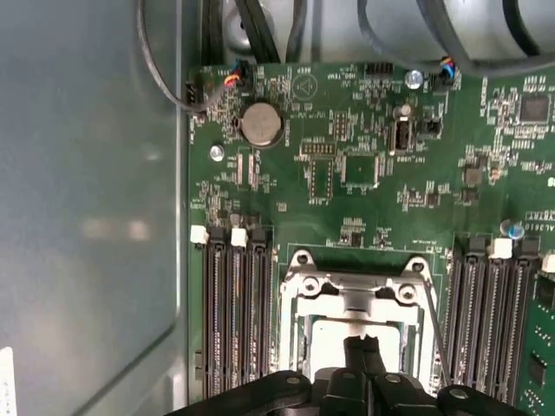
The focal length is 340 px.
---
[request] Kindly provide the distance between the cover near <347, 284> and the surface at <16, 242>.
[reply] 0.131 metres
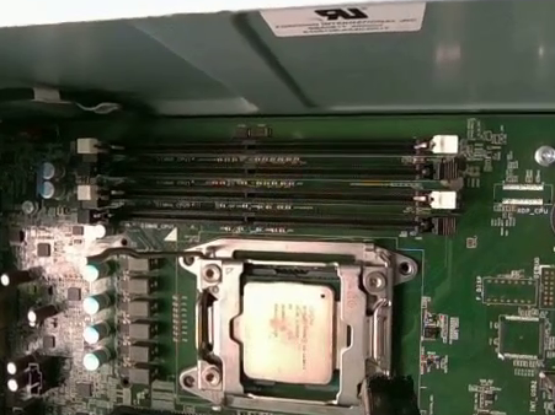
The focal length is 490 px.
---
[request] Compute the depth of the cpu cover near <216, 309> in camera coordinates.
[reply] 0.207 metres
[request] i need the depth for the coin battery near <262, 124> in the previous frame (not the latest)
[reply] 0.164 metres
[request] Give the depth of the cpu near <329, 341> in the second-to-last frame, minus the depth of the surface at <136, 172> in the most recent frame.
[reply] -0.051 metres
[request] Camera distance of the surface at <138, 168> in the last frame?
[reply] 0.219 metres
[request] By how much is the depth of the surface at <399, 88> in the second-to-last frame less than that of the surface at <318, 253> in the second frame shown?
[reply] 0.046 metres
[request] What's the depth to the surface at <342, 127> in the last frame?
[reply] 0.200 metres
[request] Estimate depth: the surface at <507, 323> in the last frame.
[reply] 0.191 metres
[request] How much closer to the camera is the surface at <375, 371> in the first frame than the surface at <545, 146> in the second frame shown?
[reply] 0.067 metres
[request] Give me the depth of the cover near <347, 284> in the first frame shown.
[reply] 0.166 metres
